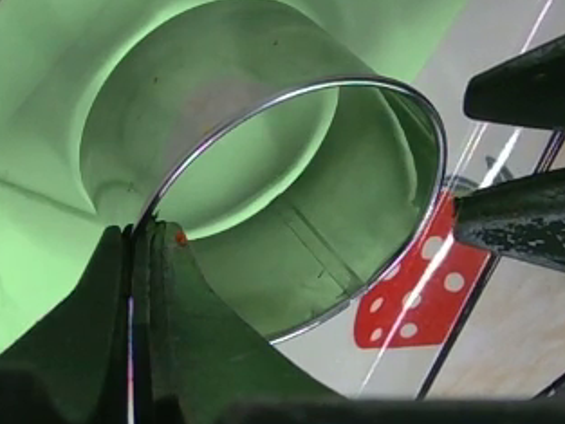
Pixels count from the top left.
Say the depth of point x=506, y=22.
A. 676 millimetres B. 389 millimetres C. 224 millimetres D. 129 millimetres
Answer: C
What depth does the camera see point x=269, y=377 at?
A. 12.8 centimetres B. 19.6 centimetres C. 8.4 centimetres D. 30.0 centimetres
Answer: C
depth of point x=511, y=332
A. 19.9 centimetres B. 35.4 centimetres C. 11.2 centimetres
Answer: B
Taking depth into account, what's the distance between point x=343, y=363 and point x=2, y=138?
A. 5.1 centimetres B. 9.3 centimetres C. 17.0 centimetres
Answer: C
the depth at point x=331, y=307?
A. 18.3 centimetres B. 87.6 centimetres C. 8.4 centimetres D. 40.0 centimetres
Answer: A
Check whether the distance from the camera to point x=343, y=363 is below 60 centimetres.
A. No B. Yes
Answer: B
